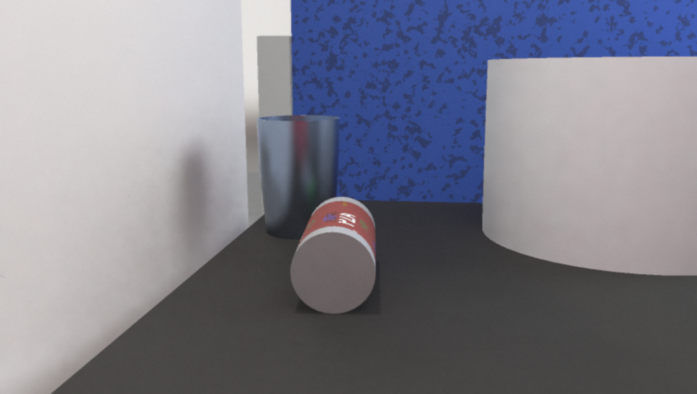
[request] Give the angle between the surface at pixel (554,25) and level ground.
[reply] 90°
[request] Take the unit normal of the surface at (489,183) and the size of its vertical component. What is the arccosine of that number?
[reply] 90°
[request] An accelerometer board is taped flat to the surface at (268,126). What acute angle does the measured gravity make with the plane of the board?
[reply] 1°
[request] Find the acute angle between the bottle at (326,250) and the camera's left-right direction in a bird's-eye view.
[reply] 88°
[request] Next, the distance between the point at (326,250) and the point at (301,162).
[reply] 18.3 cm
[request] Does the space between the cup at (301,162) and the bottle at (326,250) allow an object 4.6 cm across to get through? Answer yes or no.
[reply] no
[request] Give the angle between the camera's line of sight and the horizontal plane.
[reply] 11°
